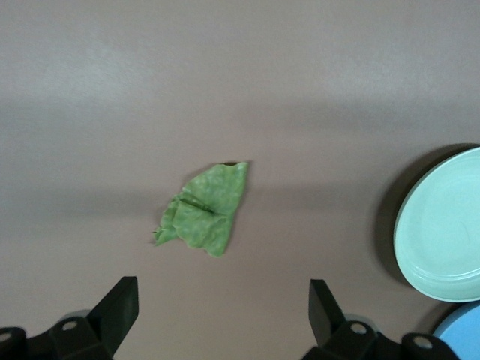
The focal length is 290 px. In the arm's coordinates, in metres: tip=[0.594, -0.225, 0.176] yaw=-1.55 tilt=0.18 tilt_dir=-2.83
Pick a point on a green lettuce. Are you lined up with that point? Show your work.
Green lettuce: at (204, 210)
Going straight down, the gripper lands at: (225, 202)
Offset right in the picture ≈ -0.023 m
Offset up in the picture ≈ -0.010 m
Picture right, in the arm's axes = (cos(yaw), sin(yaw)) = (cos(-1.55), sin(-1.55)) = (0.021, -1.000)
Picture up, in the arm's axes = (-sin(yaw), cos(yaw)) = (1.000, 0.021)
Move = offset right * picture right + offset up * picture up = -0.023 * (0.021, -1.000) + (-0.010) * (1.000, 0.021) = (-0.010, 0.023) m
New position = tip + move = (0.594, -0.225) + (-0.010, 0.023) = (0.584, -0.202) m
Length of the move = sqrt((-0.010)^2 + 0.023^2) = 0.025 m
Lined up (within 0.02 m)? 0.025 >= 0.02, so no
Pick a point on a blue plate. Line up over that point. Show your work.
Blue plate: at (462, 334)
Going straight down, the gripper lands at: (225, 202)
Offset right in the picture ≈ 0.316 m
Offset up in the picture ≈ -0.204 m
Picture right, in the arm's axes = (cos(yaw), sin(yaw)) = (cos(-1.55), sin(-1.55)) = (0.021, -1.000)
Picture up, in the arm's axes = (-sin(yaw), cos(yaw)) = (1.000, 0.021)
Move = offset right * picture right + offset up * picture up = 0.316 * (0.021, -1.000) + (-0.204) * (1.000, 0.021) = (-0.197, -0.320) m
New position = tip + move = (0.594, -0.225) + (-0.197, -0.320) = (0.397, -0.545) m
Length of the move = sqrt((-0.197)^2 + (-0.320)^2) = 0.376 m
Lined up before moving (within 0.02 m)? 0.376 >= 0.02, so no
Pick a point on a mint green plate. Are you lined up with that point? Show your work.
Mint green plate: at (442, 226)
Going straight down, the gripper lands at: (225, 202)
Offset right in the picture ≈ 0.256 m
Offset up in the picture ≈ -0.039 m
Picture right, in the arm's axes = (cos(yaw), sin(yaw)) = (cos(-1.55), sin(-1.55)) = (0.021, -1.000)
Picture up, in the arm's axes = (-sin(yaw), cos(yaw)) = (1.000, 0.021)
Move = offset right * picture right + offset up * picture up = 0.256 * (0.021, -1.000) + (-0.039) * (1.000, 0.021) = (-0.034, -0.257) m
New position = tip + move = (0.594, -0.225) + (-0.034, -0.257) = (0.560, -0.482) m
Length of the move = sqrt((-0.034)^2 + (-0.257)^2) = 0.259 m
Lined up (within 0.02 m)? 0.259 >= 0.02, so no
